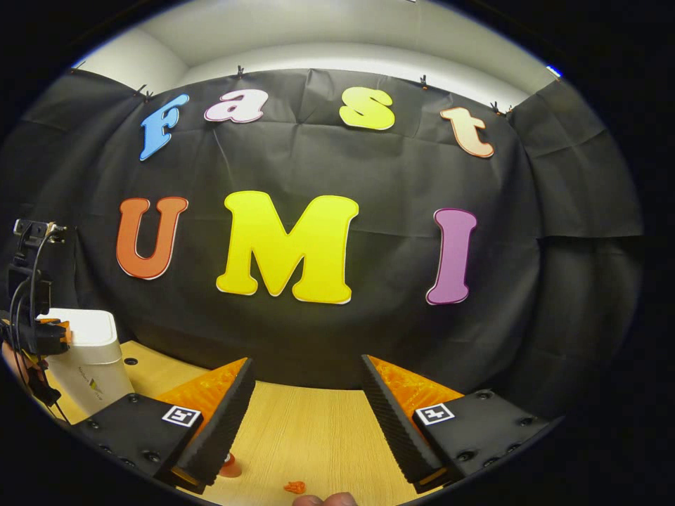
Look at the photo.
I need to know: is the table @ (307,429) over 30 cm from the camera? Yep
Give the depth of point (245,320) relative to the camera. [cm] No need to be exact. From where the picture was taken, point (245,320) is about 53 cm away.
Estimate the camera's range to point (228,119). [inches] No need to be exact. The depth of point (228,119) is 22 in.
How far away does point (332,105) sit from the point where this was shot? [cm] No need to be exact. Looking through the camera, point (332,105) is about 65 cm away.
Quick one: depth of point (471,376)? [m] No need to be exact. Measured from the camera, point (471,376) is 0.60 m away.
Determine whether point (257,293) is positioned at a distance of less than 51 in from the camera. Yep
